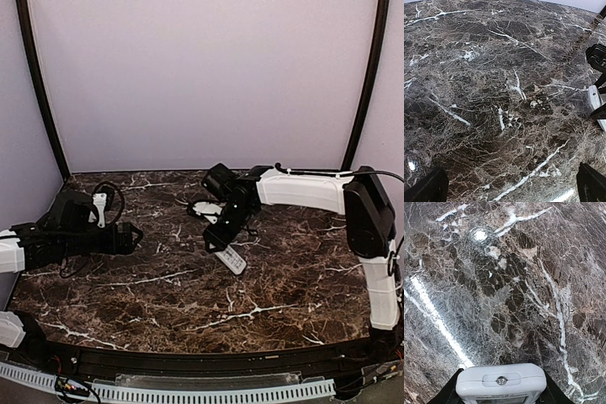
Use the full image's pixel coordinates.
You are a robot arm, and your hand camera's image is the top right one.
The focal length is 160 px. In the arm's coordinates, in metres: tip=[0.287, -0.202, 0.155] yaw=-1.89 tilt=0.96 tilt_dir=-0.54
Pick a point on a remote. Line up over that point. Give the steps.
Remote: at (596, 106)
Where the gripper would land: (484, 173)
Gap right in the picture ≈ 0.169 m
Gap up in the picture ≈ 0.095 m
Picture right, in the arm's axes = (cos(yaw), sin(yaw)) = (cos(-1.89), sin(-1.89)) = (-0.314, -0.949)
Picture up, in the arm's axes = (-sin(yaw), cos(yaw)) = (0.949, -0.314)
Move = gap right × picture right + gap up × picture up = 0.169 × (-0.314, -0.949) + 0.095 × (0.949, -0.314) = (0.037, -0.190) m
Target = tip + move = (0.287, -0.202) + (0.037, -0.190) = (0.324, -0.392) m
Length of the move = √(0.037² + (-0.190)²) = 0.194 m
Already lined up (within 0.02 m)? 0.194 ≥ 0.02, so no
